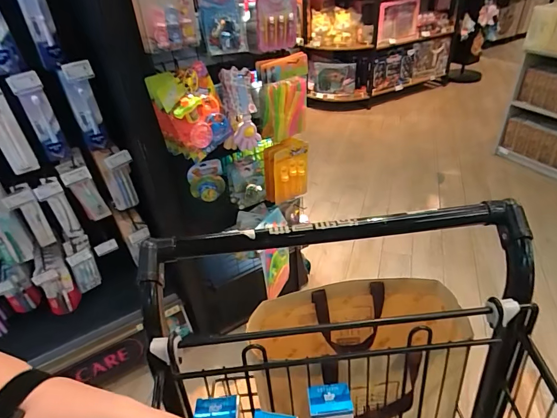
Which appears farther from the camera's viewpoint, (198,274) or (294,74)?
(198,274)

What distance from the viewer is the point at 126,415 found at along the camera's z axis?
0.277 meters

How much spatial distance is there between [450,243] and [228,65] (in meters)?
1.815

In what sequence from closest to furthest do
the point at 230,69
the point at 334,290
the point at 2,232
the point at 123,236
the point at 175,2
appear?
the point at 334,290, the point at 175,2, the point at 230,69, the point at 2,232, the point at 123,236

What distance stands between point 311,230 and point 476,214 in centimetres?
21.7

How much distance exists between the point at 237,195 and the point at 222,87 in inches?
13.44

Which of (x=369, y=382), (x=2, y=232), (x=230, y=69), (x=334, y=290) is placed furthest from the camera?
(x=2, y=232)

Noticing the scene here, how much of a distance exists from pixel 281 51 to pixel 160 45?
1.287ft

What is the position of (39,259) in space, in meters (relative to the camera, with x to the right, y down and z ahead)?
(-0.843, 0.179, 1.307)

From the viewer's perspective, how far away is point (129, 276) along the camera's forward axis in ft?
5.105

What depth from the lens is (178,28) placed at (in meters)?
0.853

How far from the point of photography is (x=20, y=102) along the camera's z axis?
1.024 meters

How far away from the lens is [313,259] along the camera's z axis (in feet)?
7.130

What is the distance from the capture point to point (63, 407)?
28.0 centimetres

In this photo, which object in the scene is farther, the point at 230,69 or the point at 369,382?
the point at 230,69

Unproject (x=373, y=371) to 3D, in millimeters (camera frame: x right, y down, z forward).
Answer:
(127, 217, 483)

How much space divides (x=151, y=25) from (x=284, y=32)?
0.444 m

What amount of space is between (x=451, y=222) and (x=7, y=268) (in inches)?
55.64

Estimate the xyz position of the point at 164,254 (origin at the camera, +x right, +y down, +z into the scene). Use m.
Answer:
(-0.143, 0.057, 0.459)

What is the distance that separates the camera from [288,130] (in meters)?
1.219

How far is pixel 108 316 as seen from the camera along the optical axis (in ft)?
4.583

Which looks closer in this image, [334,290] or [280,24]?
[334,290]

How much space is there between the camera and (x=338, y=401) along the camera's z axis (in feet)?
1.371
